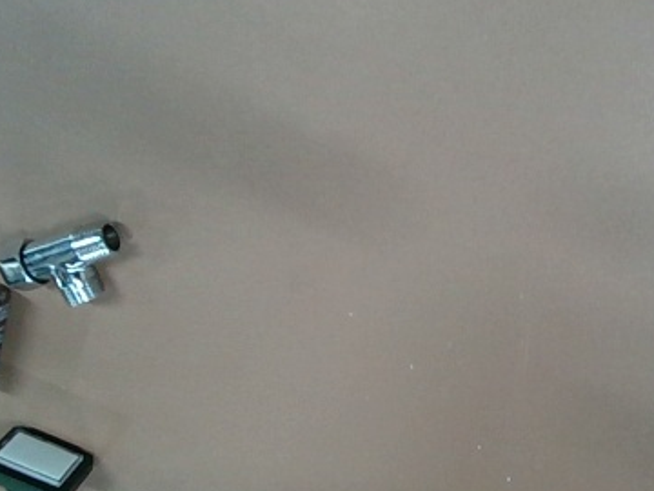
farther one between the spot at [458, 484] and the spot at [629, 239] = The spot at [458, 484].
